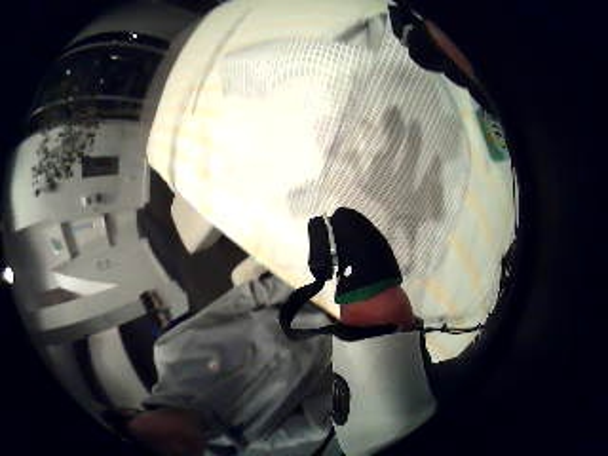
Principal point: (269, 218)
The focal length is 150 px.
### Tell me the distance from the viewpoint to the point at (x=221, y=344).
28 centimetres

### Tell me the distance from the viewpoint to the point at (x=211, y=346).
27 centimetres

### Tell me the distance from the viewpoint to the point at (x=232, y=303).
41 centimetres

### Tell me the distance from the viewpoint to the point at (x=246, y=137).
21 centimetres

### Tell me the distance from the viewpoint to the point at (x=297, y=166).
18 centimetres

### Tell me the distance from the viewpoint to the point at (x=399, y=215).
12 centimetres

